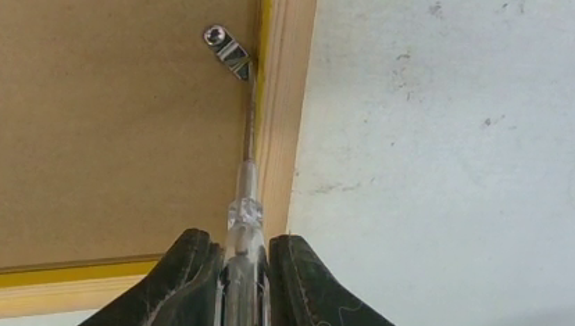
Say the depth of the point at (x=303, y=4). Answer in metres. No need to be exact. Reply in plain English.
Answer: From the lens, the point at (x=303, y=4) is about 0.20 metres away.
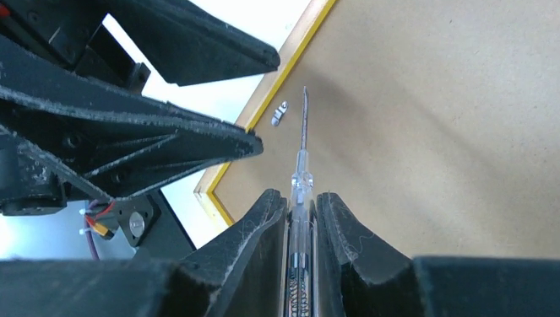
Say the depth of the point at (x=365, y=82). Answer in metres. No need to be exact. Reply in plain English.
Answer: From the lens, the point at (x=365, y=82) is about 0.26 metres away.
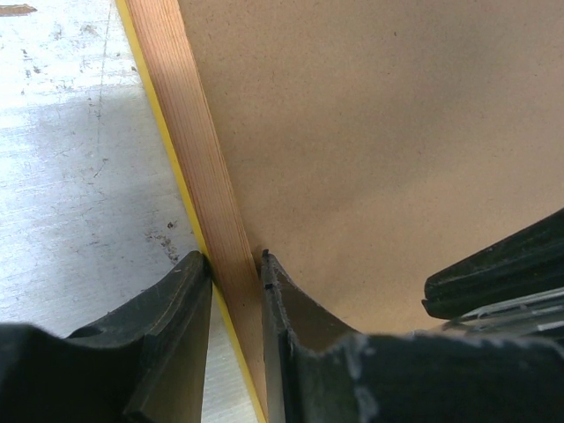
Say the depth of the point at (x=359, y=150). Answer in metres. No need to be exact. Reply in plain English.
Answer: From the lens, the point at (x=359, y=150) is about 0.16 metres away.
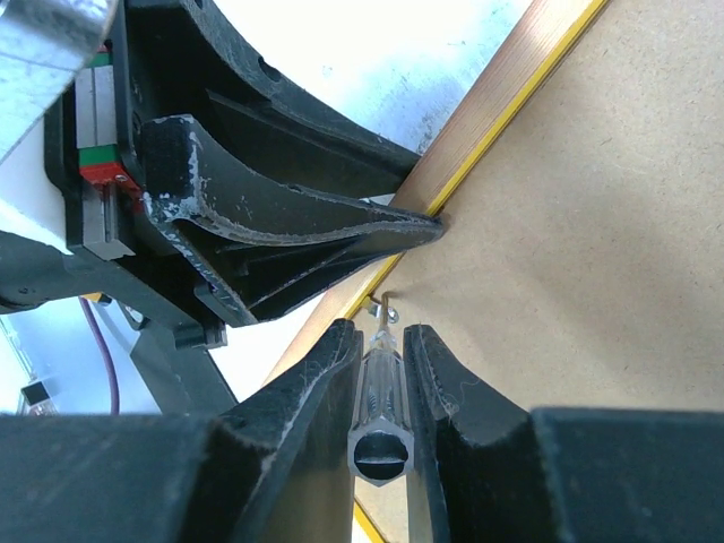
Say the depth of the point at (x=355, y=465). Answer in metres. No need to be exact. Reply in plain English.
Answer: From the lens, the point at (x=355, y=465) is about 0.10 metres away.
